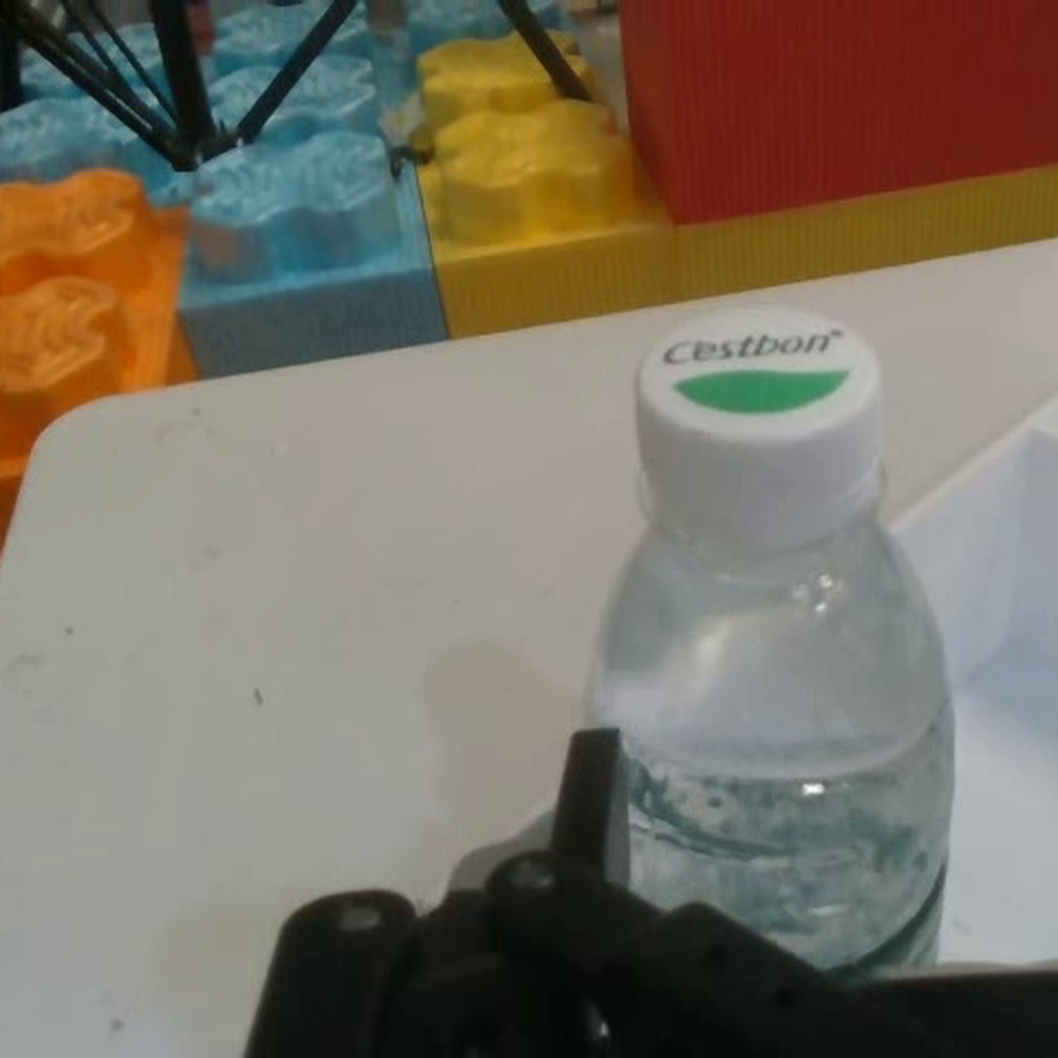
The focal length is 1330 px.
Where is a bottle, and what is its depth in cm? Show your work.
Position in the image: (770, 706)
Edges: (598, 644), (940, 644)
Span in the image = 940 − 598 = 342 px
True span ≈ 5.0 cm
Depth = focal length × true span / span in the image = 1330 × 5.0 / 342 = 19.4 cm
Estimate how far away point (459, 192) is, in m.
0.79
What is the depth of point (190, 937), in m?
0.32
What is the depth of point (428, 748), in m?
0.37
